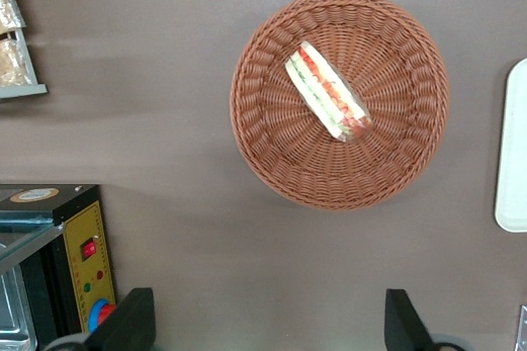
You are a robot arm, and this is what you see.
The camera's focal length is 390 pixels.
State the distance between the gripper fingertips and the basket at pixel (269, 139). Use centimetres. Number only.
43
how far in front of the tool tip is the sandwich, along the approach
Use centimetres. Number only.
34
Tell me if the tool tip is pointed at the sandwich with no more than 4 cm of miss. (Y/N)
N
